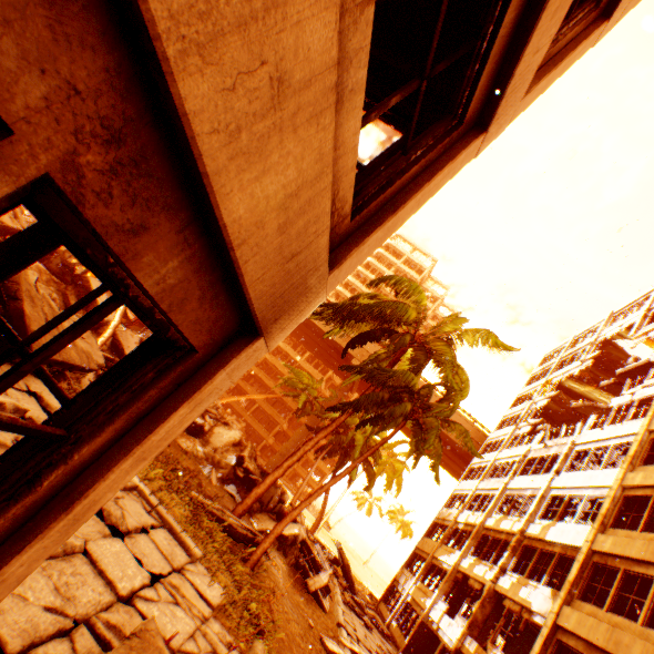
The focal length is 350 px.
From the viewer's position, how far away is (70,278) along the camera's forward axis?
62.0ft

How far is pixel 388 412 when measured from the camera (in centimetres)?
1062

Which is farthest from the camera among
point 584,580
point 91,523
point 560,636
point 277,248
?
point 584,580

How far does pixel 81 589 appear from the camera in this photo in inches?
149

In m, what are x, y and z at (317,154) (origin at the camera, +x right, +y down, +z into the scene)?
(-0.04, -0.79, 1.62)

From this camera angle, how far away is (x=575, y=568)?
1327cm

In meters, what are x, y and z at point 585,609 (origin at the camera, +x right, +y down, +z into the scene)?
(8.88, 9.67, 11.92)

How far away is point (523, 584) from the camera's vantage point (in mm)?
15470

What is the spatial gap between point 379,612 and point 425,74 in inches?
1371

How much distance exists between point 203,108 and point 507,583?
21.6 metres

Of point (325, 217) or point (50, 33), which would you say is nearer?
point (50, 33)

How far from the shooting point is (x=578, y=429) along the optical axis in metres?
20.6

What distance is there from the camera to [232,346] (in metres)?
2.45

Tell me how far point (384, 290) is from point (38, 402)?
61.3 m

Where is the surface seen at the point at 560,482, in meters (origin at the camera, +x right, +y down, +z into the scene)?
(12.30, 8.19, 18.33)

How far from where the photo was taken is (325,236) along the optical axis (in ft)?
7.29

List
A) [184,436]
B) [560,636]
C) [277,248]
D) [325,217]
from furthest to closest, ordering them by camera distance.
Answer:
[184,436] → [560,636] → [325,217] → [277,248]

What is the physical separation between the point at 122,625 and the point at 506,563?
64.3 feet

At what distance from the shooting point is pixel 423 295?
13.7 m

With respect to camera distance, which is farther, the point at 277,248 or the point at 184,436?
the point at 184,436

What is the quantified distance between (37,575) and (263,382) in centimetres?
5506

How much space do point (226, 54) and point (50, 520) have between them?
7.95 ft

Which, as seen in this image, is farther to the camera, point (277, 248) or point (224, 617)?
point (224, 617)
